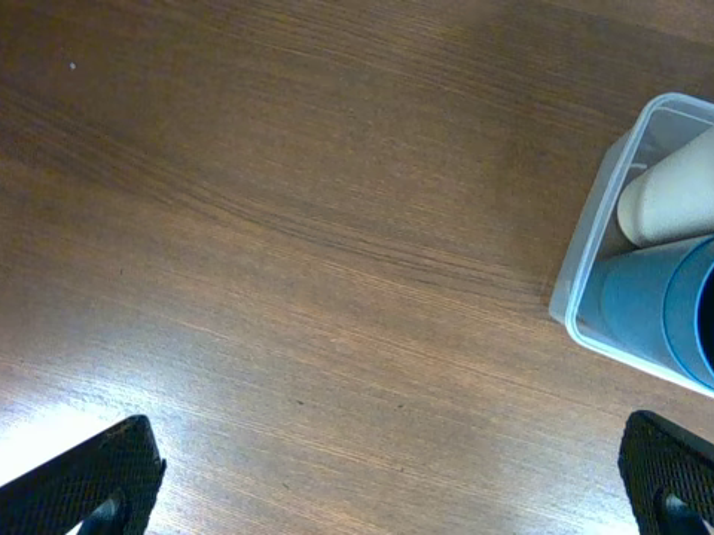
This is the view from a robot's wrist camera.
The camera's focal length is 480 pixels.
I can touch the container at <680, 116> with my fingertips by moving 20 cm to the right, 2 cm up and 27 cm forward.
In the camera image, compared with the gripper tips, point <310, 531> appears lower.
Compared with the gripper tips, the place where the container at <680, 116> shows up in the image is higher.
